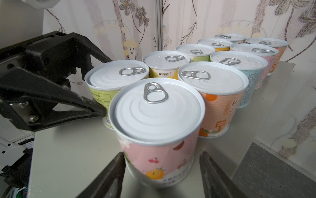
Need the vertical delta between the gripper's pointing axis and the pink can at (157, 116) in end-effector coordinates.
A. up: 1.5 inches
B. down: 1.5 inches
A. up: 1.5 inches

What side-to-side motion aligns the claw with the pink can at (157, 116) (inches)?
left: 0.1 inches

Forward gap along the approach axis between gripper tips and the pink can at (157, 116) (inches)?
0.2 inches

